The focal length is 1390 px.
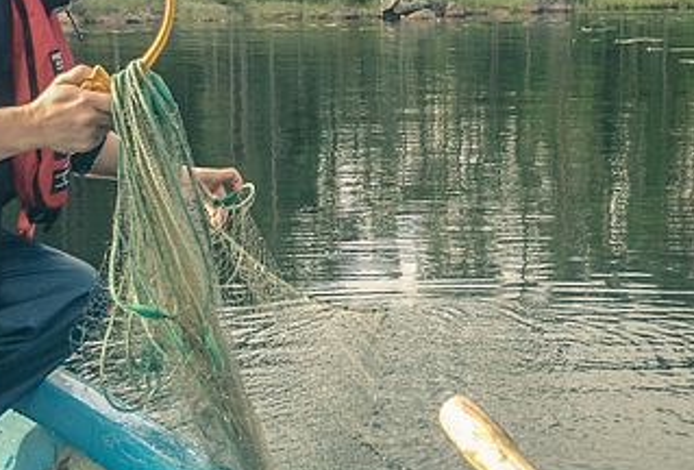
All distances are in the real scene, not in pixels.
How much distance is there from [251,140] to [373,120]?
263 cm

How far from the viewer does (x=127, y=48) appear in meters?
32.6

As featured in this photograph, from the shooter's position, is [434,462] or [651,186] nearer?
[434,462]

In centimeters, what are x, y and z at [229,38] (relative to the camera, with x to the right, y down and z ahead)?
(-332, -556, 3899)

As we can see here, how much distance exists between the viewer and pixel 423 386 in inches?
280

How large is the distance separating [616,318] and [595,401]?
1.58 m

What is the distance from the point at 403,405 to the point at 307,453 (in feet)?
2.60

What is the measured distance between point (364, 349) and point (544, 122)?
10329 mm

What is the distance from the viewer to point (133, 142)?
2.74m

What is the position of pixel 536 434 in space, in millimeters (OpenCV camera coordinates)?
(856, 900, 6405)

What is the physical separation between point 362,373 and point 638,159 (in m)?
7.73

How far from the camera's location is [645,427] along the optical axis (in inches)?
254

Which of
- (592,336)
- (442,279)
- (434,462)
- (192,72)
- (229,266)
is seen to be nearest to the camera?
(229,266)

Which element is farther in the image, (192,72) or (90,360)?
(192,72)

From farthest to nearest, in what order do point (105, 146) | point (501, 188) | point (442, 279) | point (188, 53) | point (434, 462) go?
1. point (188, 53)
2. point (501, 188)
3. point (442, 279)
4. point (434, 462)
5. point (105, 146)

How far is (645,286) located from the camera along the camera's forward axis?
9.11 metres

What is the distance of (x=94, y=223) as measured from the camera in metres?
11.2

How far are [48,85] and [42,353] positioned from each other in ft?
2.53

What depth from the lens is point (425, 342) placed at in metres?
7.94

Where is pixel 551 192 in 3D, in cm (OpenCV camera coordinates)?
(182, -38, 1248)

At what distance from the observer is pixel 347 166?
14080 mm

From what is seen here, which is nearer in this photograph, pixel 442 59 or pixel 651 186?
pixel 651 186

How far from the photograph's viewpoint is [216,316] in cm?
295
